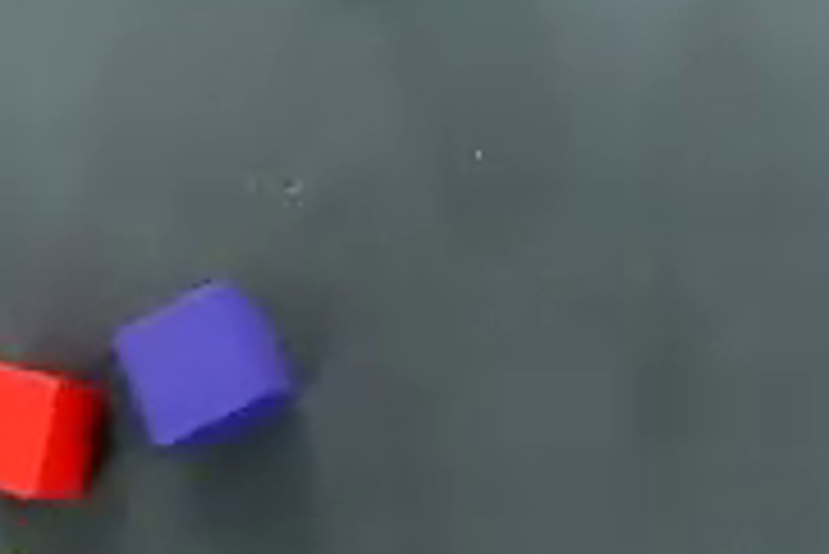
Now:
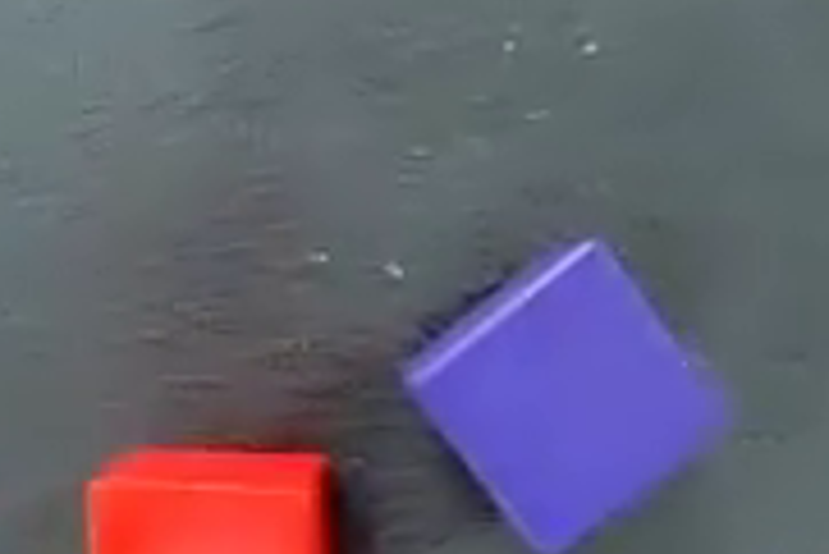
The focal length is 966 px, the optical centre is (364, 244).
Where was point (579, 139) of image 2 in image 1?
[275, 246]
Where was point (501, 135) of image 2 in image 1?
[231, 236]
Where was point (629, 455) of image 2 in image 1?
[211, 408]
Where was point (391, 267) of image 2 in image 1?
[153, 300]
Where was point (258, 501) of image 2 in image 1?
[28, 391]
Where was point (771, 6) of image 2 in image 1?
[422, 182]
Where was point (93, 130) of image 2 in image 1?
[20, 193]
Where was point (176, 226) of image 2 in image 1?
[48, 254]
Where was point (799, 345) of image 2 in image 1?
[389, 398]
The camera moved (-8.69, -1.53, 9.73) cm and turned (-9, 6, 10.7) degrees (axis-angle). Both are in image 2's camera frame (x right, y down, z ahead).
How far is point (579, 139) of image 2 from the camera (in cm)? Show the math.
In image 1: (275, 246)
Lens distortion: small
Without the rotation = (275, 246) rotated by (9, -6, -10.7) degrees = (158, 119)
Shift in x = 158 - 579 = -421 px
Pixels from centre = 158 - 364 = -206 px
Depth = (focal length · move right - pixels from centre · move ahead) / shift = (966 · (-8.69) - (-206) · 9.73) / (-421) = (-8394.54 - (-2004.38)) / (-421) = -6390.16 / (-421) = 15.2 cm
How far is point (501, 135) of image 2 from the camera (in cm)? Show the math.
In image 1: (231, 236)
Lens distortion: small
Without the rotation = (231, 236) rotated by (9, -6, -10.7) degrees = (111, 117)
Shift in x = 111 - 501 = -390 px
Pixels from centre = 111 - 364 = -253 px
Depth = (focal length · move right - pixels from centre · move ahead) / shift = (966 · (-8.69) - (-253) · 9.73) / (-390) = (-8394.54 - (-2461.69)) / (-390) = -5932.85 / (-390) = 15.2 cm
